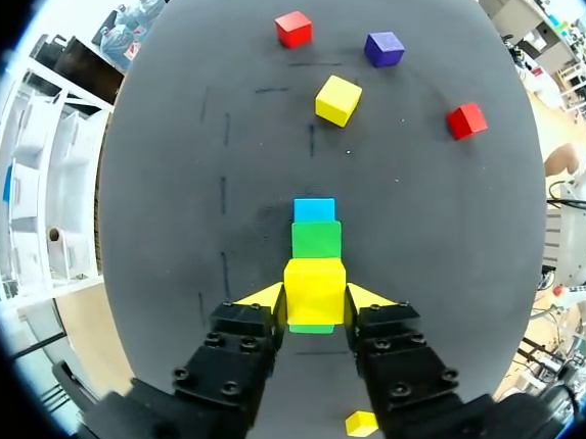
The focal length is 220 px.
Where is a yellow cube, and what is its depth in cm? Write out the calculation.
Location: (316, 291)
Edge pixels: (285, 291), (344, 291)
Size in the image = 344 - 285 = 59 px
Real size ≈ 2.9 cm
Distance = focal length * real size / size in the image = 220 * 2.9 / 59 = 10.8 cm
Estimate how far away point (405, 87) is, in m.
0.20
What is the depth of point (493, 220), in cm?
19.0
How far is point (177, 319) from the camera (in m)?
0.18
